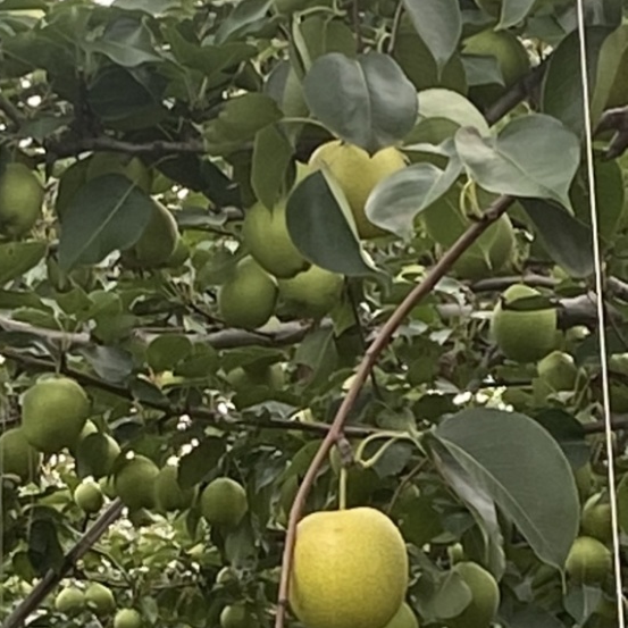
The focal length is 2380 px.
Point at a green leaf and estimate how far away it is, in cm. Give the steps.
Pixel: (516, 475)
Edges: (460, 412), (574, 538)
Apparent span = √((574 − 460)² + (538 − 412)²) = 170 px
Actual span ≈ 10.4 cm
Depth = focal length × actual span / apparent span = 2380 × 10.4 / 170 = 145.6 cm
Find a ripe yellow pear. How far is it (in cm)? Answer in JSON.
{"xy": [348, 571], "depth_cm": 143.6}
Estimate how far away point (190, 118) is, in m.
1.89
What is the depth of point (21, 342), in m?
2.43
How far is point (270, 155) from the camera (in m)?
1.66
